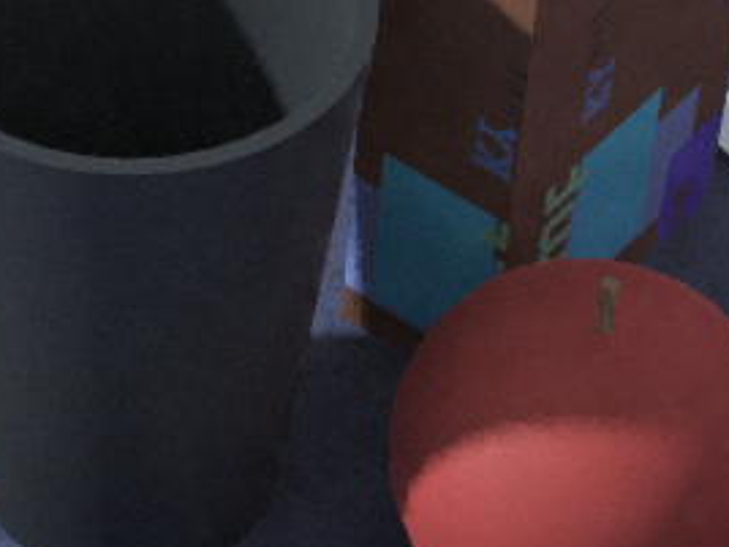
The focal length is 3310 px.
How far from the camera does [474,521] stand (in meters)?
0.490

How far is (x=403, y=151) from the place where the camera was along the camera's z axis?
1.733 ft

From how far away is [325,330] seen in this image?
1.851ft

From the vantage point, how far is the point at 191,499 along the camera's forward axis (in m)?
0.511

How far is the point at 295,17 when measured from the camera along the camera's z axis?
0.496 m

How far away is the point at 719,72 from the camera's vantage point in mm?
564

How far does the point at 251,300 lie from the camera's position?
1.564ft
